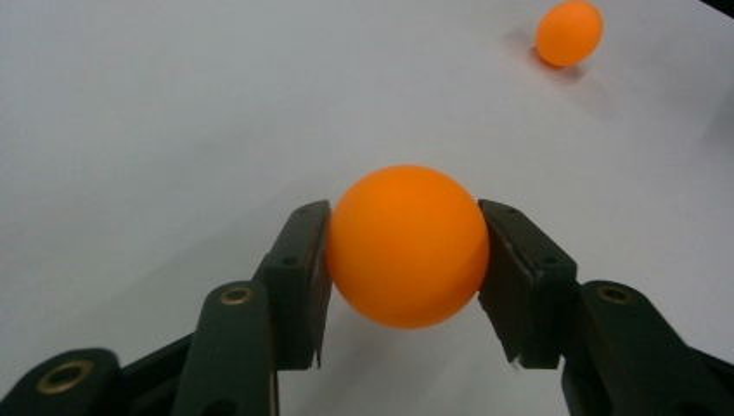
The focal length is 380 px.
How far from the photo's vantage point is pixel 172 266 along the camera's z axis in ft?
0.46

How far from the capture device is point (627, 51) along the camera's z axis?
298mm

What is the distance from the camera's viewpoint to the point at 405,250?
0.233 ft

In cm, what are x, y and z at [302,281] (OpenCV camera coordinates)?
(-1.2, 1.4, 7.0)

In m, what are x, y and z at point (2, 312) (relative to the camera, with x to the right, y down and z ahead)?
(-0.117, 0.034, 0.120)

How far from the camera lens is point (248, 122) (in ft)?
0.60

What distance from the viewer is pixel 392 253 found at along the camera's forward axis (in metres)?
0.07

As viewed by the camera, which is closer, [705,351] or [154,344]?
[154,344]

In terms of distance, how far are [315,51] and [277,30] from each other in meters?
0.03

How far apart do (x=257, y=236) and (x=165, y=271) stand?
0.04m

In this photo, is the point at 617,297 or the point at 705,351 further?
the point at 705,351

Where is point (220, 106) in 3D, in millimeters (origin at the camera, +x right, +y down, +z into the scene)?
(-72, -50, 184)

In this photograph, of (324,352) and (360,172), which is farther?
(360,172)

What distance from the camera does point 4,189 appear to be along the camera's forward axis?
5.56 inches

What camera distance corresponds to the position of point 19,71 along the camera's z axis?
0.17m

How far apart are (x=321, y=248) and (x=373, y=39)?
0.19 metres

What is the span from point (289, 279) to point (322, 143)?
0.406 ft

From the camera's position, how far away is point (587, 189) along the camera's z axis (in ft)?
0.68

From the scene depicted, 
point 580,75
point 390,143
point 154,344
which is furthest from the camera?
point 580,75

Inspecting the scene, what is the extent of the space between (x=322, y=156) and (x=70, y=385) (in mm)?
140

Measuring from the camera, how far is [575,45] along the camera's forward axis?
0.779 ft

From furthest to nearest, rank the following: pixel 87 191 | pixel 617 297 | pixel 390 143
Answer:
pixel 390 143
pixel 87 191
pixel 617 297
